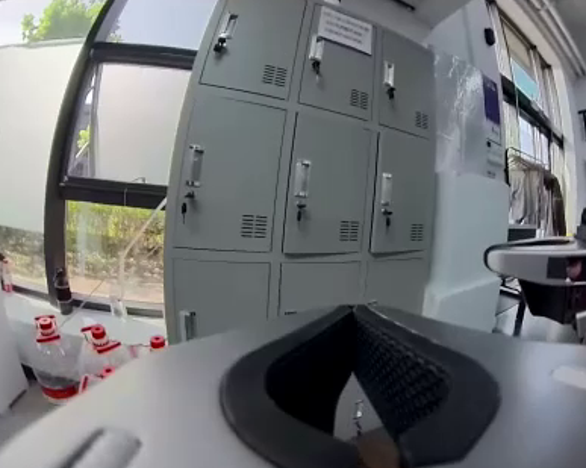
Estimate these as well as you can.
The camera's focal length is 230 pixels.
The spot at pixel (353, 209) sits 70.7 centimetres from the camera.
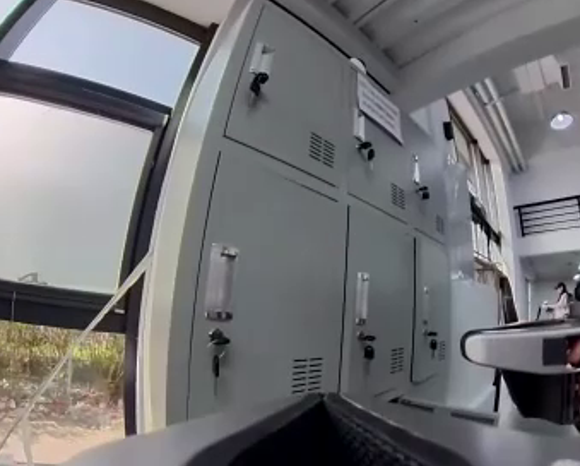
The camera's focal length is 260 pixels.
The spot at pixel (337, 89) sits 62.7 centimetres from the camera.
